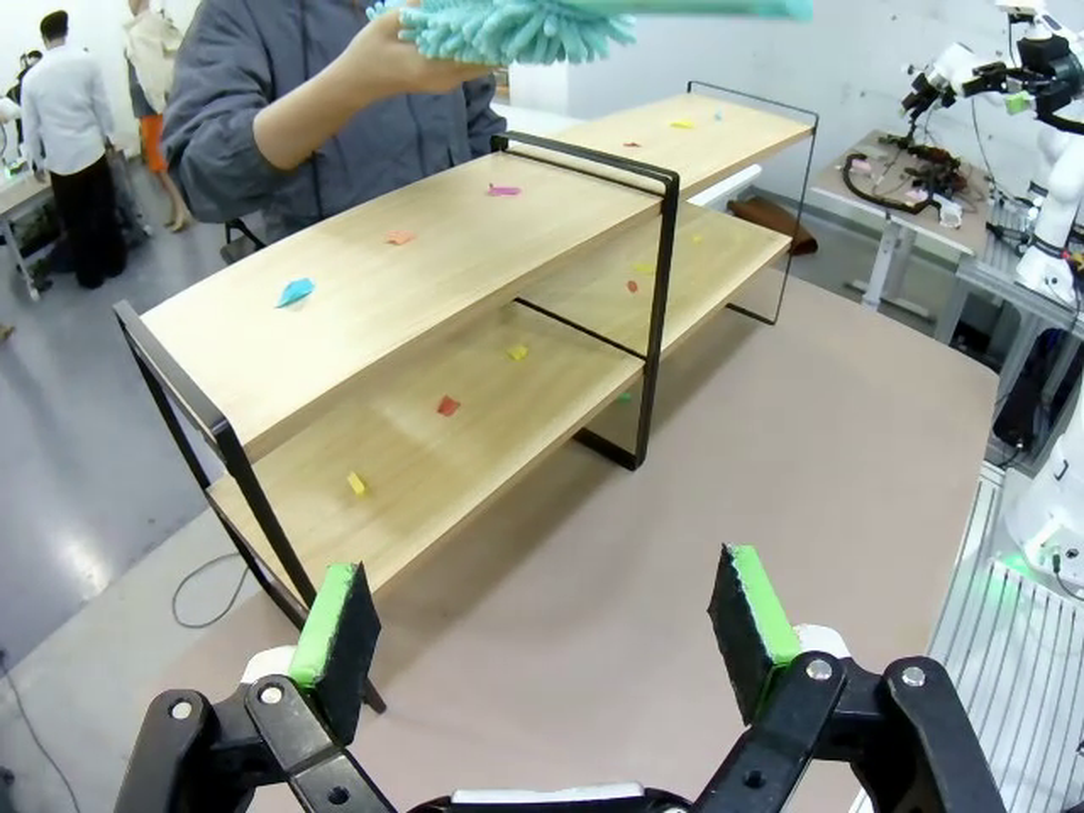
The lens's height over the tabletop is 543 mm.
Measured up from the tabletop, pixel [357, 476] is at 163 mm.
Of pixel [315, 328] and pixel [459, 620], pixel [315, 328] is higher.
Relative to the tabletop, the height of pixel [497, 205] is 342 mm.
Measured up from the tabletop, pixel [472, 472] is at 162 mm.
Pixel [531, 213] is 340 mm above the tabletop.
